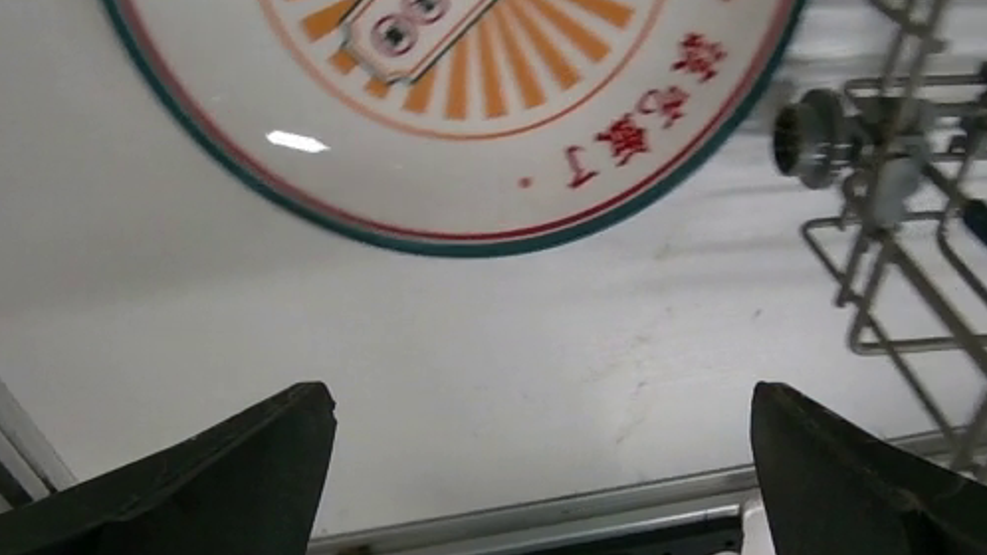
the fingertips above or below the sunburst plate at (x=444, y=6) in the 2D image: Below.
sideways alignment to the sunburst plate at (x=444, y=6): 1.2 in to the left.
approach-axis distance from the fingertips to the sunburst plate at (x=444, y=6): 5.4 in.
